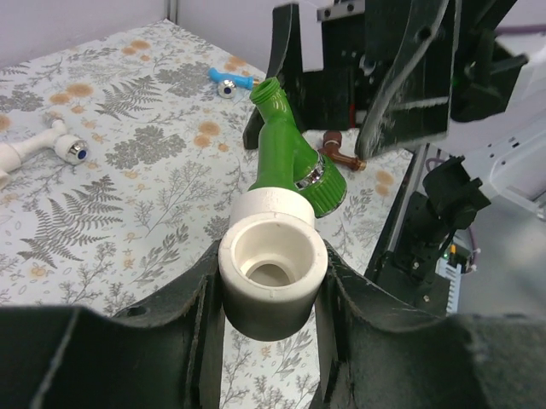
**Question:** Report x, y, z in metres for the short white elbow fitting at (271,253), relative to the camera, with axes x forward, y left, z up.
**Answer:** 0.120, 0.002, -0.017

